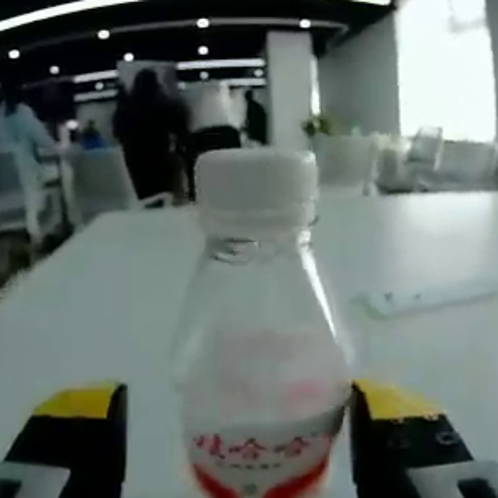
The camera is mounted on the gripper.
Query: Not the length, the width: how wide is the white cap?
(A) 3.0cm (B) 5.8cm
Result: (A) 3.0cm
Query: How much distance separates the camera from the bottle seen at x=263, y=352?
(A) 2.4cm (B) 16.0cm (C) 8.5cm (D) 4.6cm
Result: (C) 8.5cm
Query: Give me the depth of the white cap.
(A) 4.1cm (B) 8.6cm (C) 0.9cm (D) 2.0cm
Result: (B) 8.6cm
